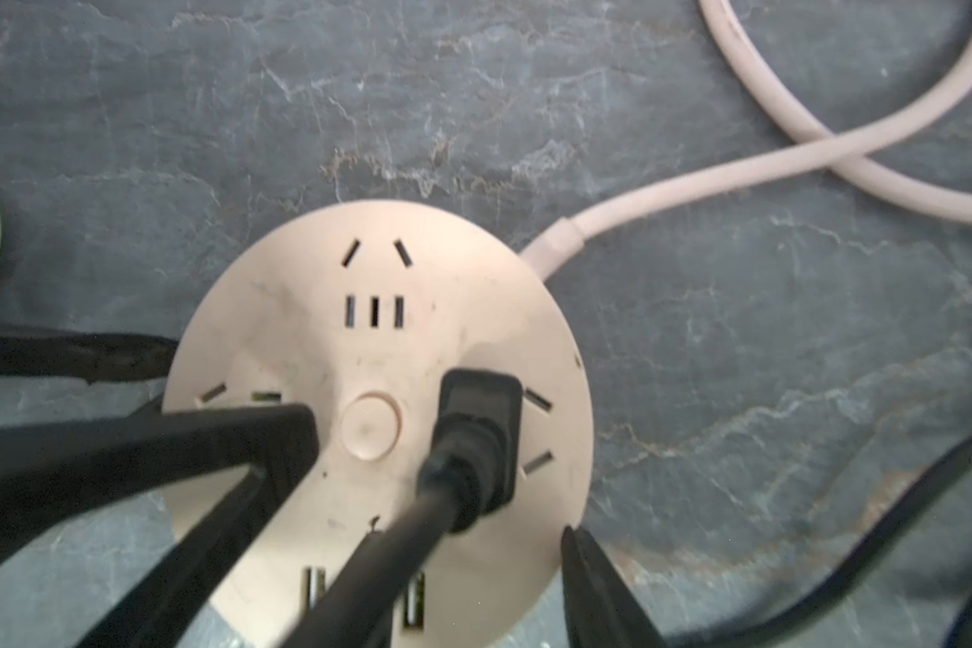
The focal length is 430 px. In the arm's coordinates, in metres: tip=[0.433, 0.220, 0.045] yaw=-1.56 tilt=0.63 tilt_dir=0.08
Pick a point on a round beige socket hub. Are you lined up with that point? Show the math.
Round beige socket hub: at (374, 296)
Spot straight below the gripper: (481, 544)
Offset right in the image ≈ -0.027 m
Offset up in the image ≈ 0.054 m
Image right, in the arm's axes = (cos(yaw), sin(yaw)) = (cos(-1.56), sin(-1.56)) = (0.011, -1.000)
Image up, in the arm's axes = (-sin(yaw), cos(yaw)) = (1.000, 0.011)
Move = offset right × image right + offset up × image up = -0.027 × (0.011, -1.000) + 0.054 × (1.000, 0.011) = (0.054, 0.028) m
Goal = tip + move = (0.433, 0.220) + (0.054, 0.028) = (0.487, 0.248) m
Length of the move = √(0.054² + 0.028²) = 0.061 m
Lined up (within 0.02 m)? 0.061 ≥ 0.02, so no
